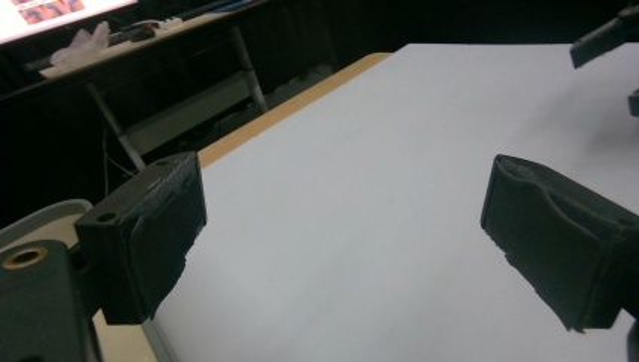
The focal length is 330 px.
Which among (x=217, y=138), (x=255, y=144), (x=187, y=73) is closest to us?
(x=255, y=144)

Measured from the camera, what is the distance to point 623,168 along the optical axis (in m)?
0.272

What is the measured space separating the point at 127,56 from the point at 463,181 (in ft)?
3.449

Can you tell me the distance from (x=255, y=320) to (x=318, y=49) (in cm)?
274.1

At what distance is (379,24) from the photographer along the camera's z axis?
128.7 cm

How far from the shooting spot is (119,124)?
149.7 centimetres

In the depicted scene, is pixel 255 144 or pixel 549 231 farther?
pixel 255 144

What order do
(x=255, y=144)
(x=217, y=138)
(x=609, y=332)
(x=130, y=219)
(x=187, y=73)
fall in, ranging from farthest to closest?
(x=217, y=138)
(x=187, y=73)
(x=255, y=144)
(x=609, y=332)
(x=130, y=219)

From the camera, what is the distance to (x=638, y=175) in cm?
26.2

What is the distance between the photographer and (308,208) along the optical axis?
321mm

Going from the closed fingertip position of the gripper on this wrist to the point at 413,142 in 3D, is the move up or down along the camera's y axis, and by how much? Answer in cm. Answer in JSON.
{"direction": "up", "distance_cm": 4.6}

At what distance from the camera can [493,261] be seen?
0.228 m

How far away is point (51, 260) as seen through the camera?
0.199 feet

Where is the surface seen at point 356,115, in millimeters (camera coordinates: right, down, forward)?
(53, -93, 464)

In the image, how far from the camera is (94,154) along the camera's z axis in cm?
151.7

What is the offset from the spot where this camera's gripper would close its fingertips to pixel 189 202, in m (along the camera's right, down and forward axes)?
(-0.045, 0.004, -0.023)

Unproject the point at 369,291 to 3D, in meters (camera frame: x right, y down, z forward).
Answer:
(0.036, 0.078, 0.231)

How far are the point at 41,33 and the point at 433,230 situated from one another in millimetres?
1648

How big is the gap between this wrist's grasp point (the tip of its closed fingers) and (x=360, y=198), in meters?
0.207

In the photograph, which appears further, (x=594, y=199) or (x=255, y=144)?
(x=255, y=144)

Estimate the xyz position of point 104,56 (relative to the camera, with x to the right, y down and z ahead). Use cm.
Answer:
(-67.8, -39.4, 102.4)

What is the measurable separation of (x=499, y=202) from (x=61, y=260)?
3.96 inches

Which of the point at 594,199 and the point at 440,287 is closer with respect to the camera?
the point at 594,199

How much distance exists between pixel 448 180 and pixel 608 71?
11.60 inches

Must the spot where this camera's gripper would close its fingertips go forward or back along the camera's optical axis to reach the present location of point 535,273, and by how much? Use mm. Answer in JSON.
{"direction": "back", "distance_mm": 34}

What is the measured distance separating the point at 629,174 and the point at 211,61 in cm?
186.8

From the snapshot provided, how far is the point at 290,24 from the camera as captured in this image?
8.092 ft
